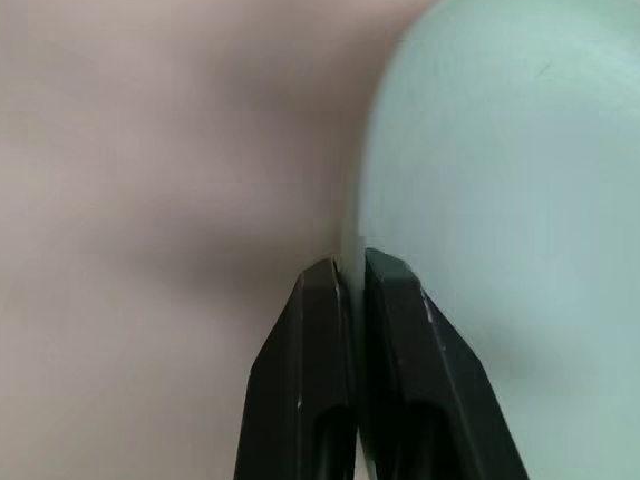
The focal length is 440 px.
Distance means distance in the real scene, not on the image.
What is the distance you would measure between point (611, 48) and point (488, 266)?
10.0 cm

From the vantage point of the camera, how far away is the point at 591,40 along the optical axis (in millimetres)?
150

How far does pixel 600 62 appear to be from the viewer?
0.152 m

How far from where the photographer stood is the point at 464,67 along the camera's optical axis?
129 millimetres

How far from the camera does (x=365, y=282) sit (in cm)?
8.1

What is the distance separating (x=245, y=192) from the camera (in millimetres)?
130

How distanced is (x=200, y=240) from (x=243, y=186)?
2.1cm

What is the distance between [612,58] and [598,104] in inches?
0.73

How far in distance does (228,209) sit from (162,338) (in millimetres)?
40

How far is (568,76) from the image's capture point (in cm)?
14.6

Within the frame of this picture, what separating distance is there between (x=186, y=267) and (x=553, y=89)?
0.129 m

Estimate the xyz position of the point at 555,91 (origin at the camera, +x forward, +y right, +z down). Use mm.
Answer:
(144, 77, -49)

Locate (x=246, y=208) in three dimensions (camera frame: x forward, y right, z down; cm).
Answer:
(12.9, -2.2, -0.9)

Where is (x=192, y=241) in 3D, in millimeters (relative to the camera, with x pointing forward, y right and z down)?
(125, -37, 0)

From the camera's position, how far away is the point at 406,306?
71 mm

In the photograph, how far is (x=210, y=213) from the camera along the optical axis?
0.127m

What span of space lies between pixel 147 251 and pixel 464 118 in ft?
0.322

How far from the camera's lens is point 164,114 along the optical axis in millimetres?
132
